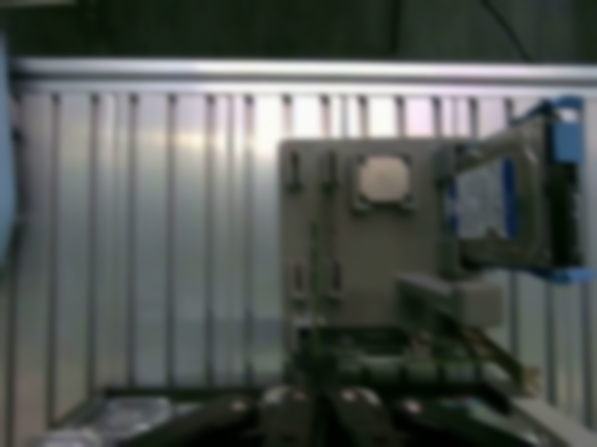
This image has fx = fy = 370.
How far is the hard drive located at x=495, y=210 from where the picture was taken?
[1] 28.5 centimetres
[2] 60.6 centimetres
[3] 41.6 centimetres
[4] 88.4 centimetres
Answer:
1
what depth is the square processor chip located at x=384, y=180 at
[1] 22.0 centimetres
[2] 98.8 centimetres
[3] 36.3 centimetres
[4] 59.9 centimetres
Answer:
3
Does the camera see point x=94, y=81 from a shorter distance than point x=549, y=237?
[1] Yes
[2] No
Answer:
2
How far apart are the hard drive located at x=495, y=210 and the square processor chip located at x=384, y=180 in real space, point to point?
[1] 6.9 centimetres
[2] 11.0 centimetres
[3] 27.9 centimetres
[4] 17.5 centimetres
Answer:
2
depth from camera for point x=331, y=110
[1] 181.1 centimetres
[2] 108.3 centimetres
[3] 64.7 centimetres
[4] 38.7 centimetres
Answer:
4
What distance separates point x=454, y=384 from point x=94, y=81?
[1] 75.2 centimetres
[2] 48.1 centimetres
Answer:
2
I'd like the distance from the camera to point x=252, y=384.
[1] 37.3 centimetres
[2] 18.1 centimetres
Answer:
1
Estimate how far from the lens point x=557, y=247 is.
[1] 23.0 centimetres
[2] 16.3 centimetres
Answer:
1
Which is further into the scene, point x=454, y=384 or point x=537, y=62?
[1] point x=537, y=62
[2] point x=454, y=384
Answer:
1
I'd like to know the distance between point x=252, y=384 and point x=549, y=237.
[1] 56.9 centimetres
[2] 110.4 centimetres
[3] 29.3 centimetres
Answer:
3
